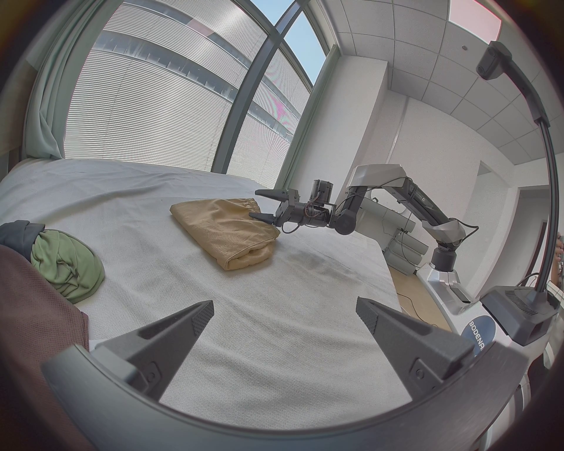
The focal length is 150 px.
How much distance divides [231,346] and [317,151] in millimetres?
2262

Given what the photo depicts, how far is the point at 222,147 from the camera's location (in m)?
1.297

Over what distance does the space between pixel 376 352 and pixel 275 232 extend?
35.7 centimetres

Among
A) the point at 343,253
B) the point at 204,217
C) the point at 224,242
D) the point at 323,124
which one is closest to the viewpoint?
the point at 224,242

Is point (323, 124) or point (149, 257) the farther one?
point (323, 124)

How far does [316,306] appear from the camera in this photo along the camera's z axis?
26.4cm

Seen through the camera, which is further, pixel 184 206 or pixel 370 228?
pixel 370 228

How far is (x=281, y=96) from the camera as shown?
146.9cm

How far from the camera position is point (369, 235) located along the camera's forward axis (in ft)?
8.193

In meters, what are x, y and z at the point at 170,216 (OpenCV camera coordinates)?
(-0.285, -0.023, 0.335)

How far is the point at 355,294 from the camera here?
13.21 inches

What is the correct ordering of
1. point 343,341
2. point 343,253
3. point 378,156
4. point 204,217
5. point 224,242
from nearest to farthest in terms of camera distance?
point 343,341
point 224,242
point 204,217
point 343,253
point 378,156

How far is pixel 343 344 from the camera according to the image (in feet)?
0.641

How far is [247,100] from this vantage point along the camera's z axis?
3.747 feet

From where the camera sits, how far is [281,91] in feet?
4.681

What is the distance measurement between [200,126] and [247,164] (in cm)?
67.4

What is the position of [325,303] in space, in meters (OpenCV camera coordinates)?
(0.088, 0.156, 0.278)

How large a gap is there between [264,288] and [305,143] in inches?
87.42

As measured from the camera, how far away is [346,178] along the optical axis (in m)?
1.911

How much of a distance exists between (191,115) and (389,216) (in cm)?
278.3

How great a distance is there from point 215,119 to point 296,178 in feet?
4.422

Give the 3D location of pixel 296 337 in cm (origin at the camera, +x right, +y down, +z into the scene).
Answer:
(2.1, 16.2, 18.9)

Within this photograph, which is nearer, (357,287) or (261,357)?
(261,357)
